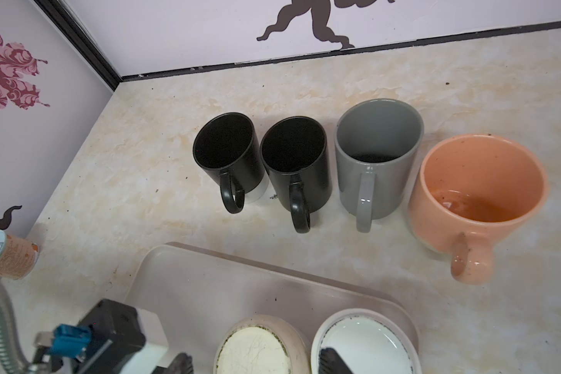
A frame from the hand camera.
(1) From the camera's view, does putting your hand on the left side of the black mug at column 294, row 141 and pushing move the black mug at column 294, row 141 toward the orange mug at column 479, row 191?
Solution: yes
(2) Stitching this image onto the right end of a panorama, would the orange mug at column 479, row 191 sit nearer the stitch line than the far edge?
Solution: no
